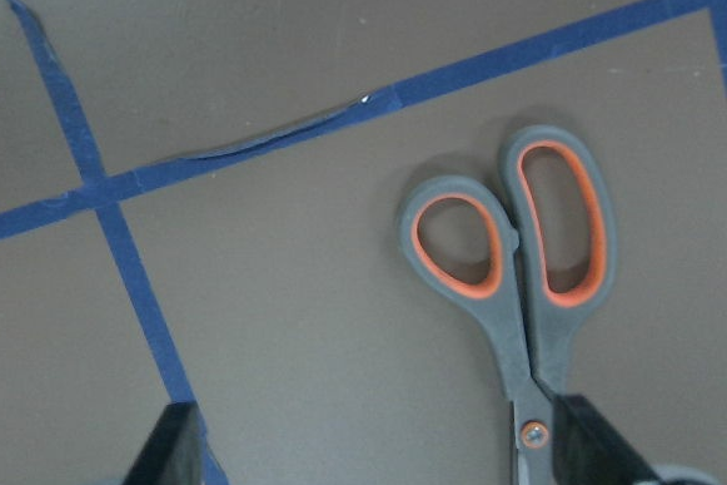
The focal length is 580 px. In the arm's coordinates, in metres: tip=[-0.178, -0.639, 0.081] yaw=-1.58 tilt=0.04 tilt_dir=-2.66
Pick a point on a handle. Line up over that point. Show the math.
Handle: at (558, 313)
Where the gripper would land: (357, 321)
Offset right in the picture ≈ 0.077 m
Offset up in the picture ≈ 0.003 m
Picture right, in the arm's axes = (cos(yaw), sin(yaw)) = (cos(-1.58), sin(-1.58)) = (-0.009, -1.000)
Picture up, in the arm's axes = (-sin(yaw), cos(yaw)) = (1.000, -0.009)
Move = offset right * picture right + offset up * picture up = 0.077 * (-0.009, -1.000) + 0.003 * (1.000, -0.009) = (0.002, -0.077) m
Target = tip + move = (-0.178, -0.639) + (0.002, -0.077) = (-0.176, -0.716) m
Distance to move = sqrt(0.002^2 + (-0.077)^2) = 0.077 m
Lined up before moving (within 0.02 m)? 0.077 >= 0.02, so no
